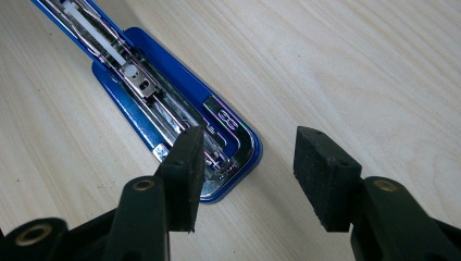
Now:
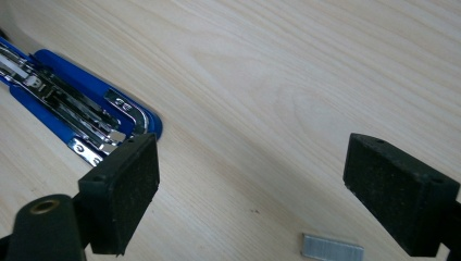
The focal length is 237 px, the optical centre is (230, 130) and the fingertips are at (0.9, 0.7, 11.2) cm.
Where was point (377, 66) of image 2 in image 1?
out of view
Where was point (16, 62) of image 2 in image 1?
[114, 42]
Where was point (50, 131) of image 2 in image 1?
[129, 123]
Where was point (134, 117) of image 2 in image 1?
[238, 138]
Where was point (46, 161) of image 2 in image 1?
[118, 158]
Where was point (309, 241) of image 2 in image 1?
out of view
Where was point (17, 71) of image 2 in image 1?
[112, 53]
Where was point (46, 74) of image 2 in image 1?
[143, 63]
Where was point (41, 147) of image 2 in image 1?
[116, 140]
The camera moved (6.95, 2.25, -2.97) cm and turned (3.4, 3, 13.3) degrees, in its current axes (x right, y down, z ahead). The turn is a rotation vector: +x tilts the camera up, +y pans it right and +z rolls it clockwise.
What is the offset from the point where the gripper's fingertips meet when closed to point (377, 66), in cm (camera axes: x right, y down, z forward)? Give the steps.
Same point in image 1: out of view, so can't triangulate
Depth by eye ≈ 17.2 cm
Right of the camera = (x − centre x) × depth ÷ focal length = (377 − 230) × 17.2 ÷ 237 = 10.7 cm
Down from the camera = (y − centre y) × depth ÷ focal length = (66 − 130) × 17.2 ÷ 237 = -4.6 cm
Offset = (right, down, depth) − fingertips = (10.7, -4.6, 17.2) − (0.9, 0.7, 11.2) = (9.8, -5.3, 6.0) cm
Is that point where the fingertips would close? no
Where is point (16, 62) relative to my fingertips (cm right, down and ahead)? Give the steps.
Same point in image 1: (114, 42)
Lens distortion: small
With the camera's turn undone = (114, 42) rotated by (-3.4, -3, -13.3) degrees = (84, 86)
Parallax in x = 84 − 16 = 68 px
Pixels from centre = 84 − 230 = -146 px
Depth = (focal length × move right − pixels from centre × move ahead) ÷ parallax = (237 × 6.95 − (-146) × (-2.97)) ÷ 68 = (1647.15 − 433.62) ÷ 68 = 1213.53 ÷ 68 = 17.8 cm
Right of the camera ≈ -16.2 cm
Down from the camera ≈ -5.2 cm
Offset = (right, down, depth) − fingertips = (-16.2, -5.2, 17.8) − (0.9, 0.7, 11.2) = (-17.1, -5.9, 6.6) cm
Is that point where the fingertips would close? no
